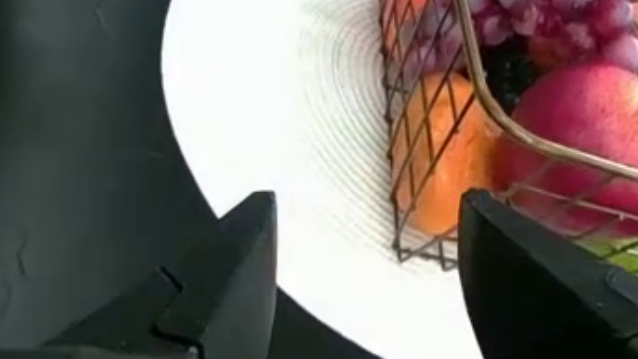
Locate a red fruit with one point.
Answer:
(592, 144)

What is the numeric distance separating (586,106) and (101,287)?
207 millimetres

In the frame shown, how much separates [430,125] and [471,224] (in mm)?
171

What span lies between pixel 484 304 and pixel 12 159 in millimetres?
228

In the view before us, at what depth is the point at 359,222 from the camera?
0.305 meters

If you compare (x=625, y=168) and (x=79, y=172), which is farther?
(x=79, y=172)

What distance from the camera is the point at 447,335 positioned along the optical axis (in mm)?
289

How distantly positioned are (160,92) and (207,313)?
0.256 meters

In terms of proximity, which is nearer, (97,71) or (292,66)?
(97,71)

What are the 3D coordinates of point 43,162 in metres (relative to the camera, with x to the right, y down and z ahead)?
(-0.119, -0.008, 0.263)

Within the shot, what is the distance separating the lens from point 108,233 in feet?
0.843

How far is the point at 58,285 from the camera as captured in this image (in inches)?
9.38

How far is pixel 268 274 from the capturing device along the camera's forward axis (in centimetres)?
9.5

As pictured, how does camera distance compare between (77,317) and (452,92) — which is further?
(452,92)

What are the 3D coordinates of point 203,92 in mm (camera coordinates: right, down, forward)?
(-60, -46, 313)

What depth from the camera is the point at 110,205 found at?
0.866 ft

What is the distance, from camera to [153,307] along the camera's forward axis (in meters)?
0.067

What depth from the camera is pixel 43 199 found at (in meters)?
0.254
